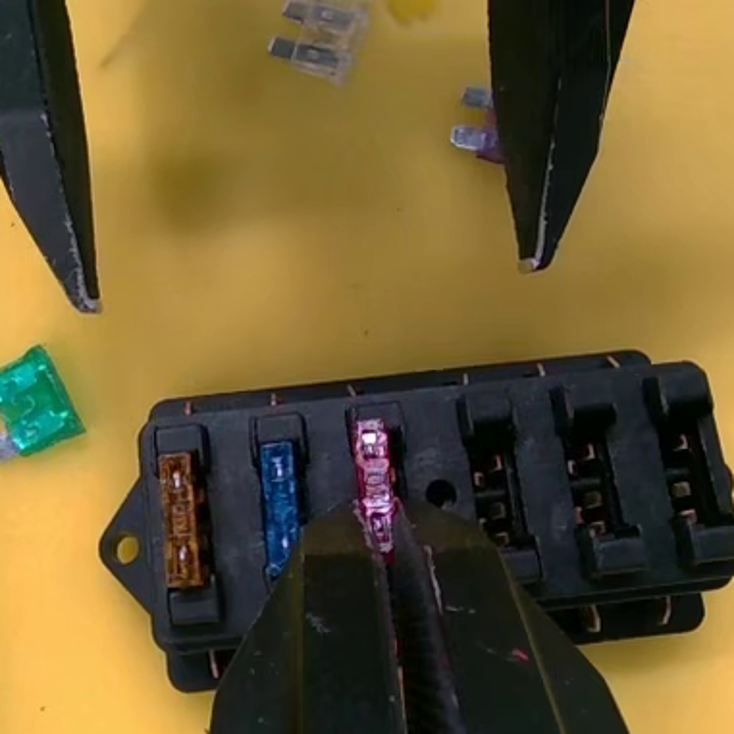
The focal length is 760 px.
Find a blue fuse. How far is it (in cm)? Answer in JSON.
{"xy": [280, 486], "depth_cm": 11.2}
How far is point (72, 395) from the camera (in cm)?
14.0
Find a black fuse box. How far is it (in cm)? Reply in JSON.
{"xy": [584, 461], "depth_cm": 11.7}
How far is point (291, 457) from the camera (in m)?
0.113
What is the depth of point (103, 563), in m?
0.131
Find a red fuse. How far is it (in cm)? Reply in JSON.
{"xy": [185, 550], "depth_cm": 10.9}
